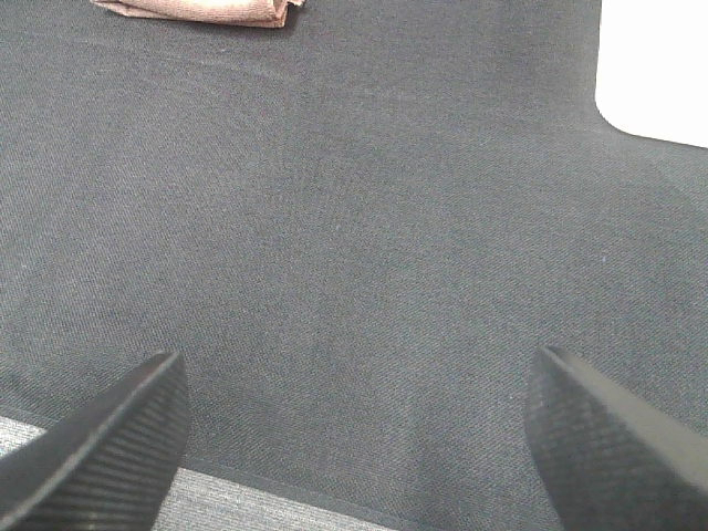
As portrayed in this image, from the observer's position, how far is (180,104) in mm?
439

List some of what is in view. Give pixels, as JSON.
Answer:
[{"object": "towel", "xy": [199, 10]}]

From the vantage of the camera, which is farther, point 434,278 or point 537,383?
point 434,278

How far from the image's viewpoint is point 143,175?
0.409 meters

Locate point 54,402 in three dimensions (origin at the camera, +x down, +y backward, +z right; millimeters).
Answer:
(93, -335, -180)

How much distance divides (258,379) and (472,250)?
165 mm

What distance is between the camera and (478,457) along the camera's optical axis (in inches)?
12.48

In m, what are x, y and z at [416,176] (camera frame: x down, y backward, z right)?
(-0.051, -0.405, 0.046)

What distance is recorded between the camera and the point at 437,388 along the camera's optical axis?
1.099ft

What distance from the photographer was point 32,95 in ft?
1.461

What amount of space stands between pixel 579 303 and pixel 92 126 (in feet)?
1.237

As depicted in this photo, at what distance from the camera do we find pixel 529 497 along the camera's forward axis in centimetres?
30.7

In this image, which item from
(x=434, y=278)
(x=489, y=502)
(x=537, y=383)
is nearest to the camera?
(x=537, y=383)

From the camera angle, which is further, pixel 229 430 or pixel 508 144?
pixel 508 144

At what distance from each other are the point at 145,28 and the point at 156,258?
0.223m

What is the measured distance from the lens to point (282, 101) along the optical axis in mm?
439

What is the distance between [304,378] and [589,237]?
0.700ft

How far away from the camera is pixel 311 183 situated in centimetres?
40.4
